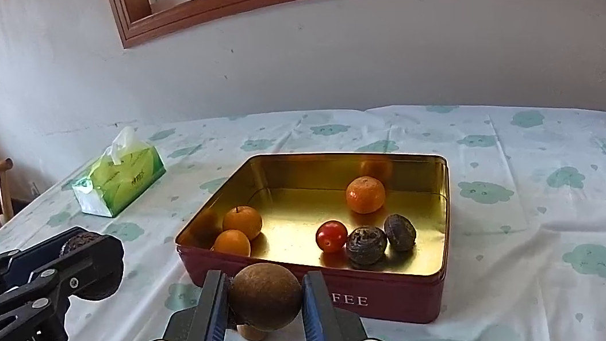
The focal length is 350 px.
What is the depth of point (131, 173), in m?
0.522
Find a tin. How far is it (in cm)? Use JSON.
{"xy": [380, 160], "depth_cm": 37.0}
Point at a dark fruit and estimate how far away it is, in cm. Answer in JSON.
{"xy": [75, 245], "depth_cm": 16.5}
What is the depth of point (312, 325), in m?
0.096
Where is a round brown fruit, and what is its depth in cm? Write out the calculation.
Position in the image: (266, 295)
Edges: (239, 271), (284, 326)
Size in the image = √((284 − 239)² + (326 − 271)²) = 71 px
True size ≈ 2.4 cm
Depth = focal length × true size ÷ size in the image = 350 × 2.4 ÷ 71 = 11.8 cm
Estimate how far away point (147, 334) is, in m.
0.289
